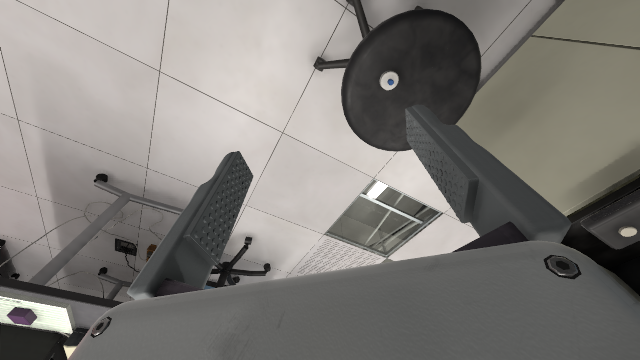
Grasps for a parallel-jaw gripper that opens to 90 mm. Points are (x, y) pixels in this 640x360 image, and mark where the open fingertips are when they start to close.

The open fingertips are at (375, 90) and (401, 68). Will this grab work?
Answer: Yes

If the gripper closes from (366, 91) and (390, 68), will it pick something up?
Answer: No

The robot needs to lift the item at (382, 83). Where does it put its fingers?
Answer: [[378, 91], [398, 69]]

